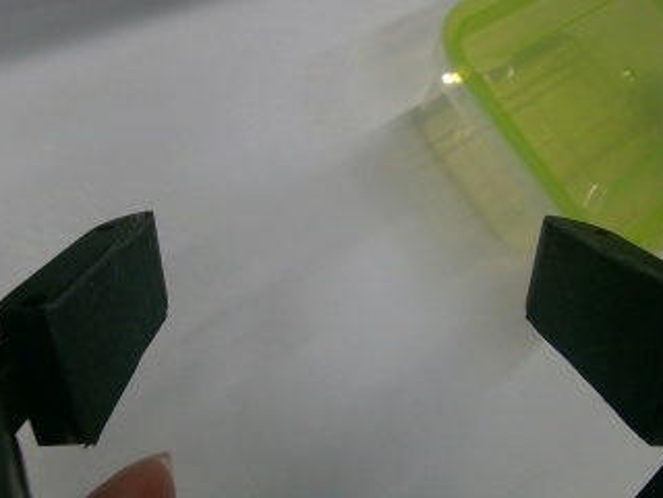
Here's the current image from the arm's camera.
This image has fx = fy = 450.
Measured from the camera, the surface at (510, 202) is 20.9 cm away.
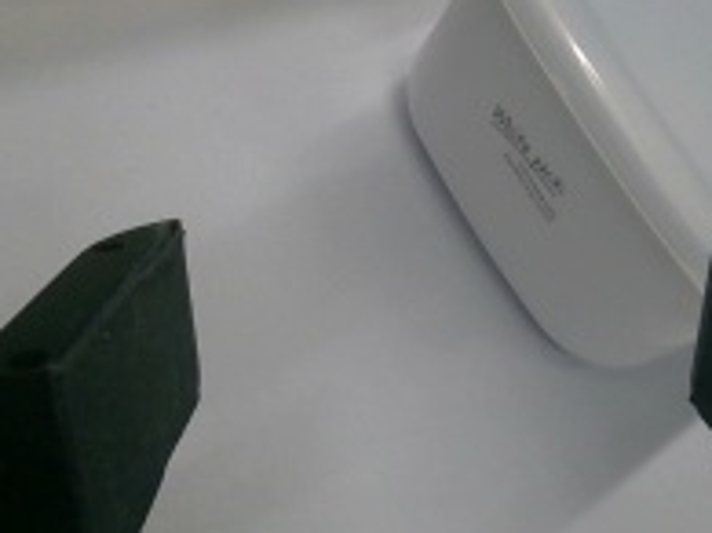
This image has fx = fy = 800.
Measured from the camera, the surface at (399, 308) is 19.6 cm away.
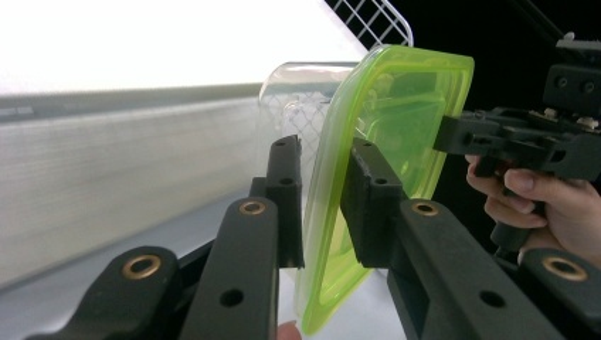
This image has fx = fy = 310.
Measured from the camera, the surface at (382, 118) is 17.8 cm away.
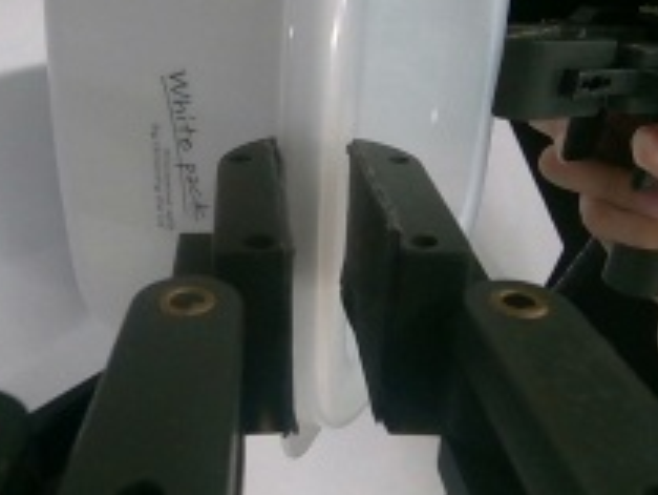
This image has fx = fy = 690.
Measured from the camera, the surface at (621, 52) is 21.0 cm away.
